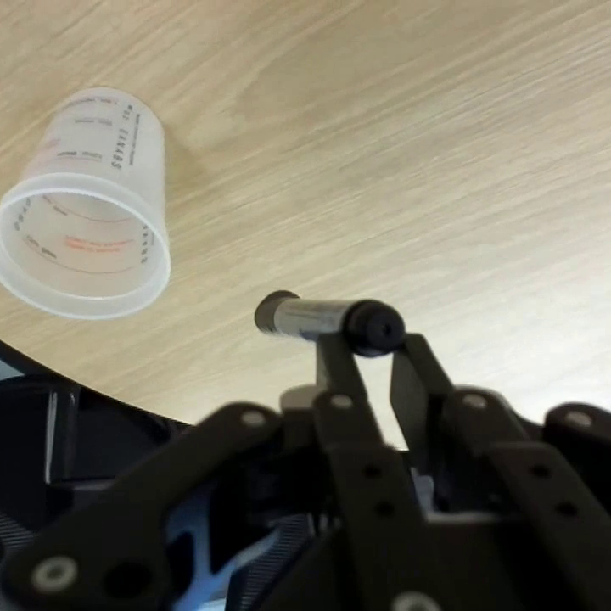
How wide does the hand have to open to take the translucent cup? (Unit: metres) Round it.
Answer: 0.08
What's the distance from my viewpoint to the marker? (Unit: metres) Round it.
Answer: 0.16
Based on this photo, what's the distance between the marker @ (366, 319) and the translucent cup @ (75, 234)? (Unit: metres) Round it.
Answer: 0.25
